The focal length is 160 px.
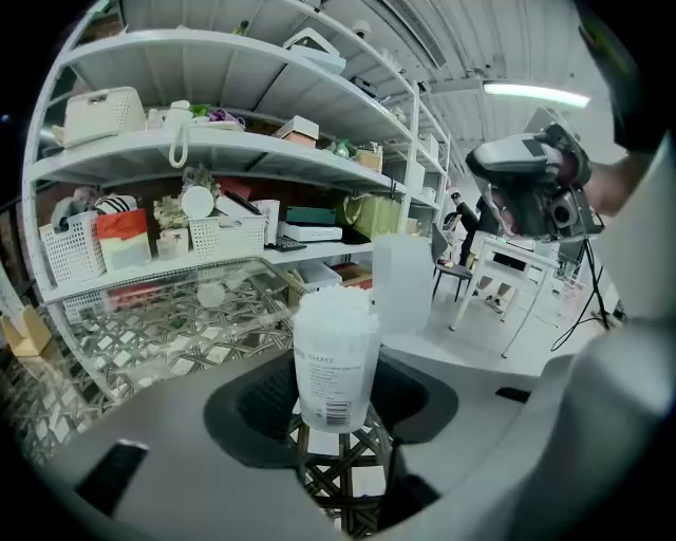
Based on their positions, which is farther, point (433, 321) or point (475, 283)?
point (433, 321)

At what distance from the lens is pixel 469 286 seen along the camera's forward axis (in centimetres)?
100.0

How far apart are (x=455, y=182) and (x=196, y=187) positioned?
6.07 m

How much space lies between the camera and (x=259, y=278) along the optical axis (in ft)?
0.97

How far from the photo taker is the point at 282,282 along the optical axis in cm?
28.5

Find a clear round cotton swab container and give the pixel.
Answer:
(336,348)

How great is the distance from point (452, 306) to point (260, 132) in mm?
2332

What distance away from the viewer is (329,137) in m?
1.10

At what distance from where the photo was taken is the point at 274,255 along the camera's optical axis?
600 millimetres

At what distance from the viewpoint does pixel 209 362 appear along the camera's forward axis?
5.18 inches

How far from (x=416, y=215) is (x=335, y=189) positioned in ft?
4.21

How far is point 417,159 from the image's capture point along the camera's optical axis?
4.108 ft

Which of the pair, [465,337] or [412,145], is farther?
[465,337]

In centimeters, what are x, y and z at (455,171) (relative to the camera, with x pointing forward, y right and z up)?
(347.7, 354.8, 285.3)

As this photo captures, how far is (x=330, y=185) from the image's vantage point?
4.295 feet

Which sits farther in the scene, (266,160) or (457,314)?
(457,314)

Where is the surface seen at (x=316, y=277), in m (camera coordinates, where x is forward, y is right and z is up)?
(0.864, -0.088, -0.037)

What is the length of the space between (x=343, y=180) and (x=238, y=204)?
77.3 centimetres
